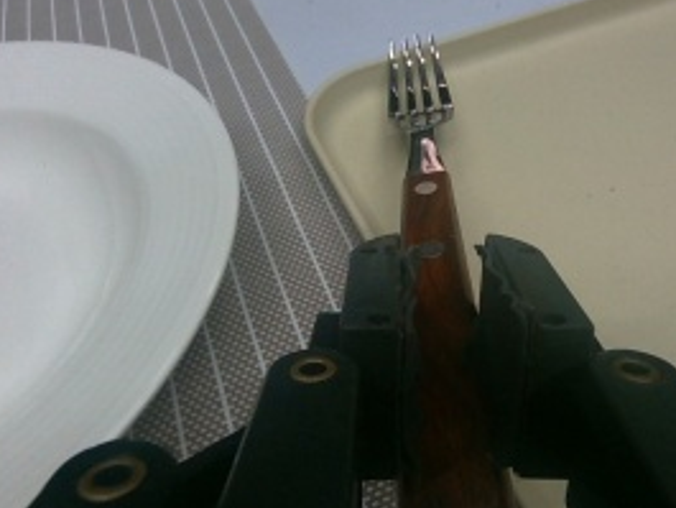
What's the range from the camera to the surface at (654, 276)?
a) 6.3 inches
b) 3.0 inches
a
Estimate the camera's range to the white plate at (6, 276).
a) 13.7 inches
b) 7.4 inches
b
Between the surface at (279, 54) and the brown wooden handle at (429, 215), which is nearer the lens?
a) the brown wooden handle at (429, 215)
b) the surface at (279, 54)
a
